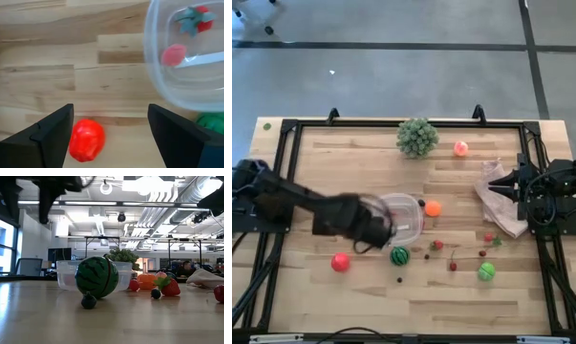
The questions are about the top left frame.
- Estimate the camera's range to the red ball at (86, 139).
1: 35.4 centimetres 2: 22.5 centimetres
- 2: 22.5 centimetres
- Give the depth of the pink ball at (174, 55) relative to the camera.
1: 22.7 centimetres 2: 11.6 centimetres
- 1: 22.7 centimetres
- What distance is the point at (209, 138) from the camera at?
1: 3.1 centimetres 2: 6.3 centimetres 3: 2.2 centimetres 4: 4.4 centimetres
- 2: 6.3 centimetres
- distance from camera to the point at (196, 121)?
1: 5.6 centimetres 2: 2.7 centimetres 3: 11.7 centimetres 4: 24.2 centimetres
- 4: 24.2 centimetres
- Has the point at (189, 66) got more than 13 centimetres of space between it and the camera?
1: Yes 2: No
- 1: Yes
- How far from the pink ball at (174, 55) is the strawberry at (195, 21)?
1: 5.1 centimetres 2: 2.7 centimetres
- 1: 5.1 centimetres
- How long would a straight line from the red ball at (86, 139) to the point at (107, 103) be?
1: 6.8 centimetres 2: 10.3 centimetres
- 1: 6.8 centimetres
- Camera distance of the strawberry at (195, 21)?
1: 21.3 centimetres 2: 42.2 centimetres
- 1: 21.3 centimetres
